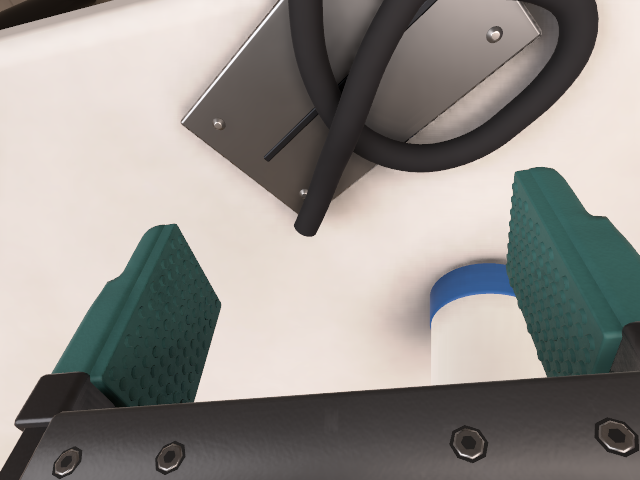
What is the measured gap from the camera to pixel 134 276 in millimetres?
111

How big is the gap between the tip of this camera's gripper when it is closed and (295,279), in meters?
0.176

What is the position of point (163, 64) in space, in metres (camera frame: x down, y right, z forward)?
(-0.085, -0.076, 0.208)

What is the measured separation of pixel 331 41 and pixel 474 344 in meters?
0.174

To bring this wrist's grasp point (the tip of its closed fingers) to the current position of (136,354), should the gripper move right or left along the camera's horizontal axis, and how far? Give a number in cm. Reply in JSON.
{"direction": "left", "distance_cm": 5.1}

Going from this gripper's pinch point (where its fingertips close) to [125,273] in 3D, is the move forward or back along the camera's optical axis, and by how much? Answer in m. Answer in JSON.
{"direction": "back", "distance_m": 0.018}

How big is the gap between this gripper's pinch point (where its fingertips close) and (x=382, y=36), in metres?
0.093

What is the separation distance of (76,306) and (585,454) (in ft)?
1.190

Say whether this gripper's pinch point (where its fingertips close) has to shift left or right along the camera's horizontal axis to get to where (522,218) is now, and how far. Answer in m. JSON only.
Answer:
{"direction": "right", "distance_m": 0.042}

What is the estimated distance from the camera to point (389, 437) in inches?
2.35

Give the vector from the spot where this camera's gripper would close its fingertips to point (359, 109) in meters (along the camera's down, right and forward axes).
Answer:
(-0.057, 0.009, 0.049)

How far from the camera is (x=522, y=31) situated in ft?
0.601

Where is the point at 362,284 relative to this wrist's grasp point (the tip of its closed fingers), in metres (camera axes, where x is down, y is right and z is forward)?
(0.029, 0.022, 0.173)

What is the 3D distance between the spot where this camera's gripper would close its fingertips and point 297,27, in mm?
100

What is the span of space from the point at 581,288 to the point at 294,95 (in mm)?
161

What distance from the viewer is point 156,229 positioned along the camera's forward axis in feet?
0.411

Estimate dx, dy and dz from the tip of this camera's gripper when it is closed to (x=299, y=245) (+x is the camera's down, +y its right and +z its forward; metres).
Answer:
(0.001, -0.021, 0.151)

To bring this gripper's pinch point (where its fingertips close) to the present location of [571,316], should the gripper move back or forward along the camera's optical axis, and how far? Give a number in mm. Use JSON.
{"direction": "back", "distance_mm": 46}

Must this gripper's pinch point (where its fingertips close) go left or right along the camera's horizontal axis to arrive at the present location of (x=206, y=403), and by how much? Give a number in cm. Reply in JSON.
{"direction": "left", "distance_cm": 2.6}

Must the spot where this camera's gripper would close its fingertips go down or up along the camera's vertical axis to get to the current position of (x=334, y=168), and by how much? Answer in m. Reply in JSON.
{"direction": "up", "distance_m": 0.036}
